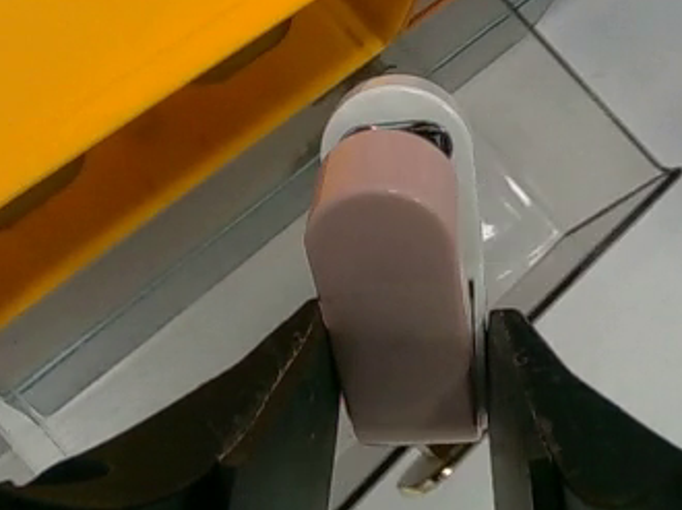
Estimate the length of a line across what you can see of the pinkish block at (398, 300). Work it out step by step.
True size: about 6.4 cm
Edges: (381, 77), (409, 444)
Size in pixels = sqrt((409 - 381)^2 + (444 - 77)^2) = 368 px
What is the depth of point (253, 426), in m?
0.088
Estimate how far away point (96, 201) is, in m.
0.220
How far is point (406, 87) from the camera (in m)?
0.141
